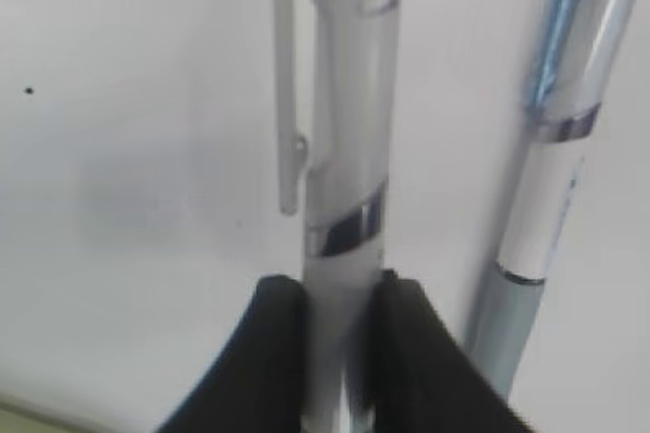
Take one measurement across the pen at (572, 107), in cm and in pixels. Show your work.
True size ≈ 1.4 cm
Edges: (531, 94), (597, 115)
Size in the image = √((597 − 531)² + (115 − 94)²) = 69 px
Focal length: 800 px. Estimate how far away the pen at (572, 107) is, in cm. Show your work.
Depth = focal length × true size ÷ size in the image = 800 × 1.4 ÷ 69 = 16.2 cm
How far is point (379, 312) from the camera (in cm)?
10.8
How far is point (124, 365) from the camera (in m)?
0.18
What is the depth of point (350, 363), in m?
0.12
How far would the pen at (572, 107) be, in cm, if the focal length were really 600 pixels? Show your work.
Depth = focal length × true size ÷ size in the image = 600 × 1.4 ÷ 69 = 12.2 cm
